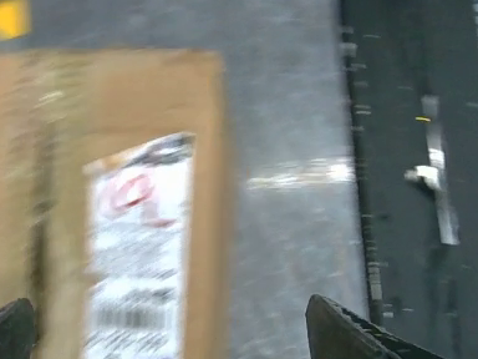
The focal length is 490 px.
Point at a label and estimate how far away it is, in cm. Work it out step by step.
Location: (140, 186)
Opposite edges: (90, 255), (187, 259)
Apparent span = √((187 - 90)² + (259 - 255)²) = 97 px
True span ≈ 5.2 cm
Depth = focal length × true span / apparent span = 490 × 5.2 / 97 = 26.3 cm
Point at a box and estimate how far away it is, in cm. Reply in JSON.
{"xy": [57, 173], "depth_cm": 26.6}
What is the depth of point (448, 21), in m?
0.416
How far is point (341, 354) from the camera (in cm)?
11.8
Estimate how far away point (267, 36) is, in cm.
44.4
